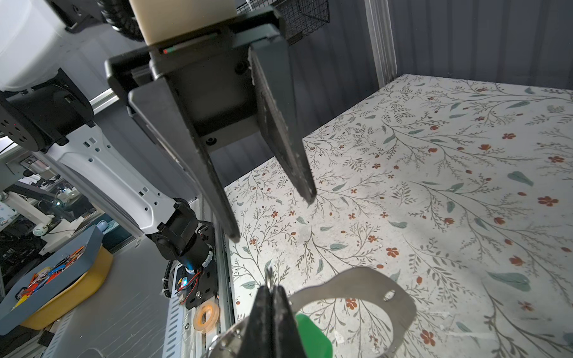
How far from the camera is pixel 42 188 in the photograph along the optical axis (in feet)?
3.427

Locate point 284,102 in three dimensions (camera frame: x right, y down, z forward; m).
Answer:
(-0.002, -0.036, 0.105)

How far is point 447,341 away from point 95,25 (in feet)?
1.486

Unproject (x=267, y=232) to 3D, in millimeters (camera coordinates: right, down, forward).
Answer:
(-46, 111, 474)

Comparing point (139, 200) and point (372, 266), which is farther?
point (139, 200)

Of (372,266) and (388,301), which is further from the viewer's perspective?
(372,266)

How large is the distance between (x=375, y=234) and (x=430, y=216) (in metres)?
0.086

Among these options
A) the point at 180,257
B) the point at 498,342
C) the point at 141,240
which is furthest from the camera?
the point at 141,240

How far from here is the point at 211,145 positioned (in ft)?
0.490

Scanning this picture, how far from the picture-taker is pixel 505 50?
488 mm

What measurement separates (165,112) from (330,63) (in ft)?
2.427

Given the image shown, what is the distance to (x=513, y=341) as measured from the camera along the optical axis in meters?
0.231

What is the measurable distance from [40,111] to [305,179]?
39.5 centimetres

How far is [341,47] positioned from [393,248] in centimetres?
63.0

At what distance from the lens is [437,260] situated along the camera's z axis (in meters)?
0.306

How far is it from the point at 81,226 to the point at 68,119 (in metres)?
1.046

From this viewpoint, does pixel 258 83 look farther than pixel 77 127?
No

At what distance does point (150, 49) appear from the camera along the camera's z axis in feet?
0.352

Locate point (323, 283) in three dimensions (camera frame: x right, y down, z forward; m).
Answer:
(0.057, 0.154, 0.346)

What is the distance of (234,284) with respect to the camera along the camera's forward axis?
412mm

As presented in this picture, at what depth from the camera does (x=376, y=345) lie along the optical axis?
26.8cm

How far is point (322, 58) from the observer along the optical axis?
70.6 cm

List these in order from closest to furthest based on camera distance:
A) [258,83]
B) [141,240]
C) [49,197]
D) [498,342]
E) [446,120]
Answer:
[258,83] < [498,342] < [446,120] < [141,240] < [49,197]
